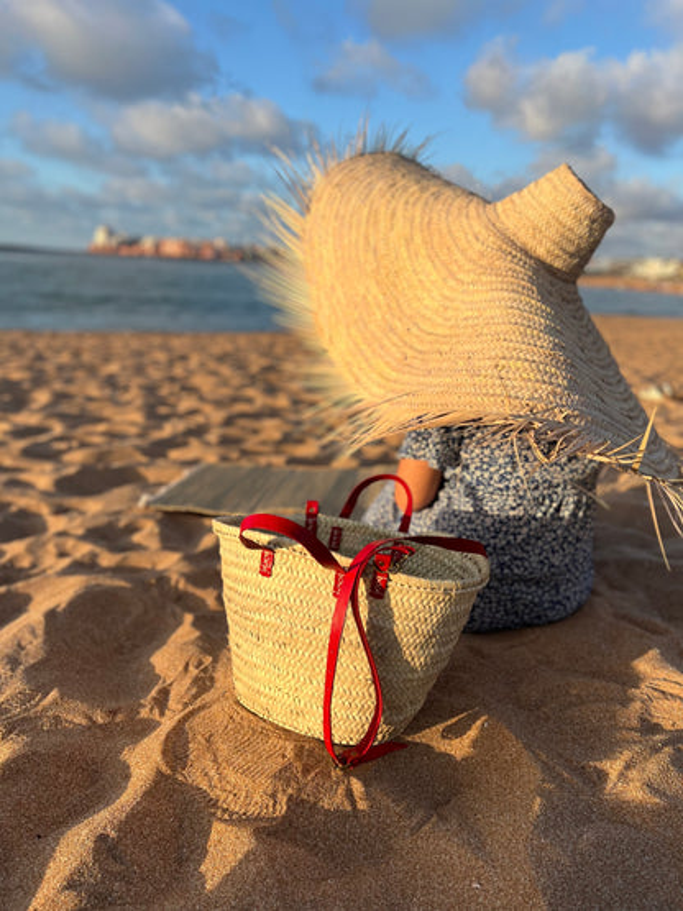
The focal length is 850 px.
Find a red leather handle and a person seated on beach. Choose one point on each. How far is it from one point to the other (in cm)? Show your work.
Red leather handle: pixel (371, 481), depth ≈ 144.1 cm
Person seated on beach: pixel (501, 517), depth ≈ 155.7 cm
Difference across the image ≈ 25.1 cm
Depth difference = 155.7 − 144.1 = 11.6 cm
Straight-line distance = √(difference across the image² + depth difference²) = √(25.1² + 11.6²) = 27.7 cm
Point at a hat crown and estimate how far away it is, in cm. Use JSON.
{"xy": [555, 220], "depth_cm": 153.6}
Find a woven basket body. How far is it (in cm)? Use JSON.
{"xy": [306, 618], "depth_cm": 127.5}
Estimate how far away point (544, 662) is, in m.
1.56
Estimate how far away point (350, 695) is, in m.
1.29
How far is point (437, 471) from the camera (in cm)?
157.0
